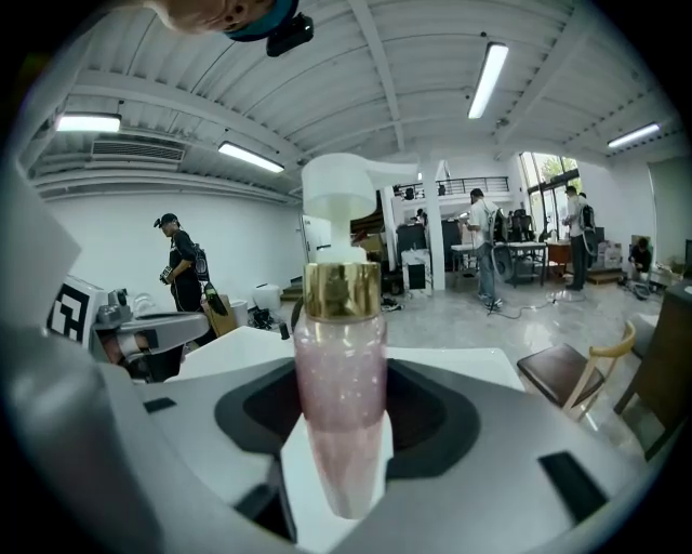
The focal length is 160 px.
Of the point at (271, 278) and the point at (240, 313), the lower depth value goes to the point at (240, 313).
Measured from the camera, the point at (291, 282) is 14.6 feet away.
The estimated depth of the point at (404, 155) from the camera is 8.4 feet.
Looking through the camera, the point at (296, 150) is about 7.7 feet away.
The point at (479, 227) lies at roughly 6.0 feet from the camera.
